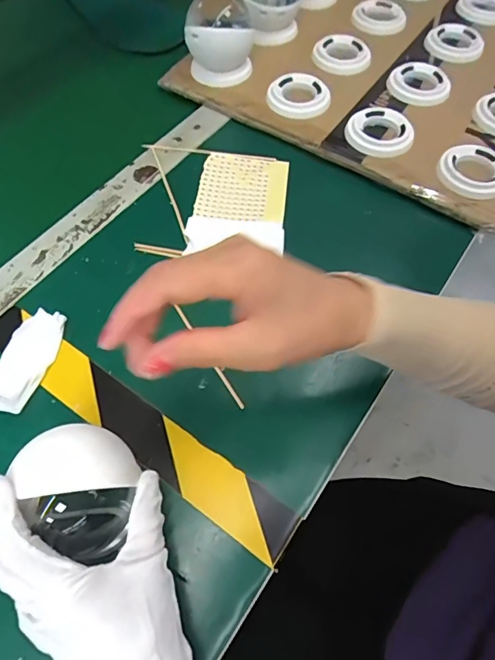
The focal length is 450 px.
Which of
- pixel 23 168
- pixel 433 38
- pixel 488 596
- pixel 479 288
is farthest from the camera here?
pixel 479 288

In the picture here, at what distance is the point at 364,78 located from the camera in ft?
2.00

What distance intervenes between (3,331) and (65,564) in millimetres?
220

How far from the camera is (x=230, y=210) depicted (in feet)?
1.52

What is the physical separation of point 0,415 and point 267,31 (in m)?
0.57

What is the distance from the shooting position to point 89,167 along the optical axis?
89.0 centimetres

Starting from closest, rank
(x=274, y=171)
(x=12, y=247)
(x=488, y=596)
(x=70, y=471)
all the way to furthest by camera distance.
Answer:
1. (x=70, y=471)
2. (x=488, y=596)
3. (x=274, y=171)
4. (x=12, y=247)

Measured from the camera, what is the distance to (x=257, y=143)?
53.9 centimetres

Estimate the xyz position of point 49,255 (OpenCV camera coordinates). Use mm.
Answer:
(-187, -71, 427)

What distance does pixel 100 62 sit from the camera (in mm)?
697

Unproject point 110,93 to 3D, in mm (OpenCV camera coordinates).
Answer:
(-222, -382, 733)

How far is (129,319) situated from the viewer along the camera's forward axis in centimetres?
19.6

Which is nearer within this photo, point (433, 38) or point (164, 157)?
point (164, 157)

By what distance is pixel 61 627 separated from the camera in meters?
0.24

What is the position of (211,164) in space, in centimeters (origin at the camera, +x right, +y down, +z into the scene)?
(-3.8, -17.9, 48.9)

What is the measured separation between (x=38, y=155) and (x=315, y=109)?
62.4 centimetres

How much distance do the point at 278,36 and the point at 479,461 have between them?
1.05 metres

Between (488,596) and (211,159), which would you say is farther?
(211,159)

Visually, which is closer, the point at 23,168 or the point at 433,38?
the point at 433,38

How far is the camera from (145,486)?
283 millimetres

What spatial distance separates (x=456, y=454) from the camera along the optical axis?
1.14 m

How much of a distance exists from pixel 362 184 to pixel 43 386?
1.225 ft

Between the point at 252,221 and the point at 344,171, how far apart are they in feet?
0.42
